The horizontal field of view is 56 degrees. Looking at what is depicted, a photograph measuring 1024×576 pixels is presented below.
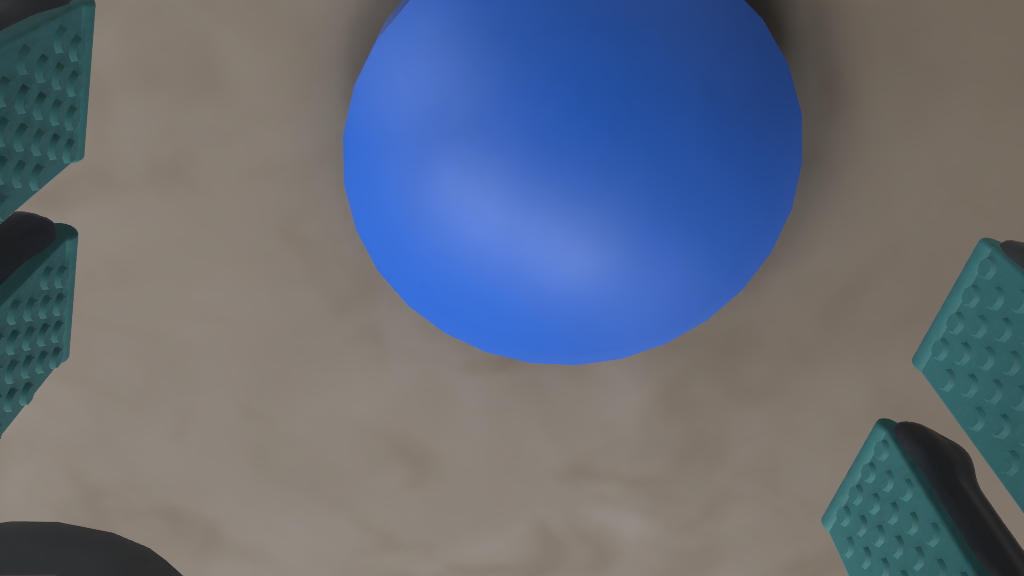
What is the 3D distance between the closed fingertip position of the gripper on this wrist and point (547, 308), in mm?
54

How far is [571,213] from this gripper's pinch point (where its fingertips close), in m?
0.041

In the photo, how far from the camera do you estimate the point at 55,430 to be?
0.774 ft

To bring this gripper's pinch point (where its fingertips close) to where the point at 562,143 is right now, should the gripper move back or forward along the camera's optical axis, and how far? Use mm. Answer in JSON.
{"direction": "forward", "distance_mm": 35}

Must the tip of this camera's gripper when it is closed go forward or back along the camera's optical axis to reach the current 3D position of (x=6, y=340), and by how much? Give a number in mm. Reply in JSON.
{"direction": "back", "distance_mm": 19}

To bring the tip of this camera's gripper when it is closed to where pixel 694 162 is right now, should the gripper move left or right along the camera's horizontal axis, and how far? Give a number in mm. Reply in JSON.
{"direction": "right", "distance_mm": 32}

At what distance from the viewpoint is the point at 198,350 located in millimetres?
225

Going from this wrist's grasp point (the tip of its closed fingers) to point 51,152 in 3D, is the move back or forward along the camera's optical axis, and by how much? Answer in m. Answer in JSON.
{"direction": "back", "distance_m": 0.021}

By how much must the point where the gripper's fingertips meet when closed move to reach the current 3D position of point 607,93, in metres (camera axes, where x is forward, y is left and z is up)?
(0.034, -0.016, 0.034)

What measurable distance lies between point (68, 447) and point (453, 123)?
0.140 m

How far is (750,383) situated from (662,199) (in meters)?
0.079

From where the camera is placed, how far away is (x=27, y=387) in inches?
4.69

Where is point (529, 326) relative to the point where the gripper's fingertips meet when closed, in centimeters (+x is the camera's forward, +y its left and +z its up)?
(5.8, -0.3, -0.6)

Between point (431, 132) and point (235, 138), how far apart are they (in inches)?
2.12

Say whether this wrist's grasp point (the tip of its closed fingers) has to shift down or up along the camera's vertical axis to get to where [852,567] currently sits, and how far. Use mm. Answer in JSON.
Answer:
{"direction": "down", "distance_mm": 39}

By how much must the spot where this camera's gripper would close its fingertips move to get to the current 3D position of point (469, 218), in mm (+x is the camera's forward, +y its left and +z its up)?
(44, 8, 14)

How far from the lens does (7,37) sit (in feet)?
0.302

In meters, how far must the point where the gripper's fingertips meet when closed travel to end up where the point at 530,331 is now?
0.060

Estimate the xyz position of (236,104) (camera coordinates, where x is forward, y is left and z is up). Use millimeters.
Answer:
(197, 56, 38)

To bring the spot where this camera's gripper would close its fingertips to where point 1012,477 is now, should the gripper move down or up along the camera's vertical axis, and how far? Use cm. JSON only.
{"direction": "down", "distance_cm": 2.1}
